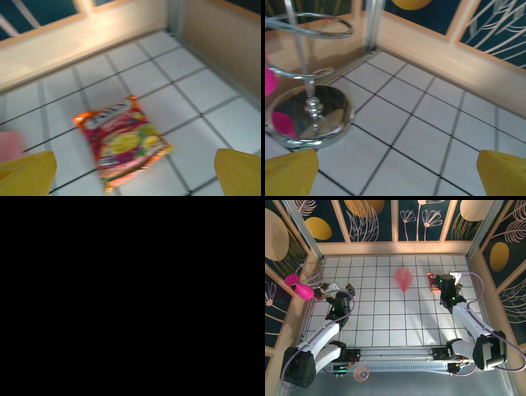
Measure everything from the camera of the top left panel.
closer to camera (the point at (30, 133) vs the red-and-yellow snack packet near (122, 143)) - the red-and-yellow snack packet near (122, 143)
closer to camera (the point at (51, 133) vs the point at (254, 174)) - the point at (254, 174)
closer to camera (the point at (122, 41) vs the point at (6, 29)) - the point at (6, 29)
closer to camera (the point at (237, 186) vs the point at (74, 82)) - the point at (237, 186)
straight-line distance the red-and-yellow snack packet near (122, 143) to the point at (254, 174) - 8.7 inches
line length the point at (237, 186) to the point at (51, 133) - 13.6 inches
